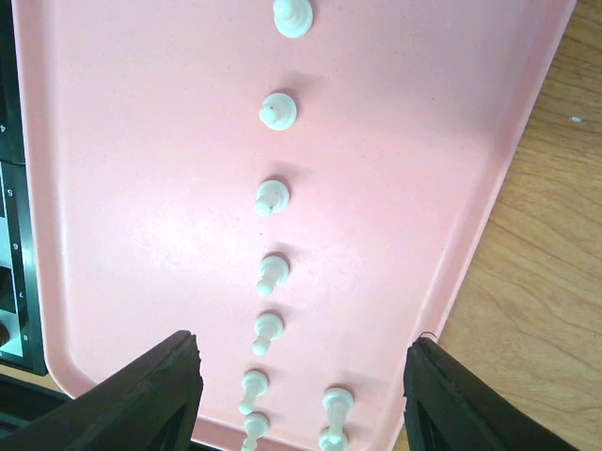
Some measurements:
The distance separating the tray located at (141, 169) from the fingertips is 138 millimeters.
